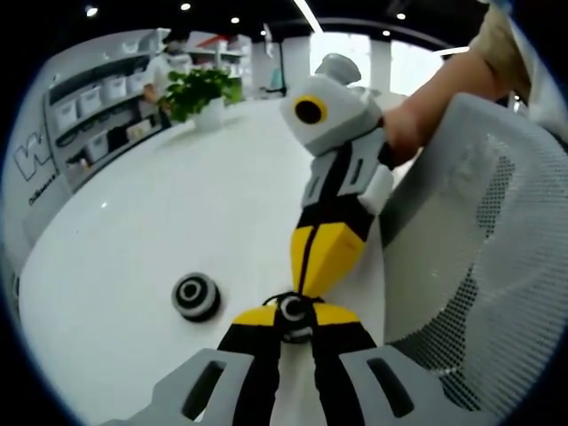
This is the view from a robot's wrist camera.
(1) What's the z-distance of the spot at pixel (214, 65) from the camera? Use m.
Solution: 2.34
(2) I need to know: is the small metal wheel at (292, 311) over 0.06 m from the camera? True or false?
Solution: True.
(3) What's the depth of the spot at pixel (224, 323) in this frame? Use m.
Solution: 0.13
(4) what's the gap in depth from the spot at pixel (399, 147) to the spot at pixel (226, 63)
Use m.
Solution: 2.53
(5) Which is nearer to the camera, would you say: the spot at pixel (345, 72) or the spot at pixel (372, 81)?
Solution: spot at pixel (345, 72)
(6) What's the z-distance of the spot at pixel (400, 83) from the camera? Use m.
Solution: 3.47
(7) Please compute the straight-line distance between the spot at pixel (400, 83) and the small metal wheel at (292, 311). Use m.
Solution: 5.79
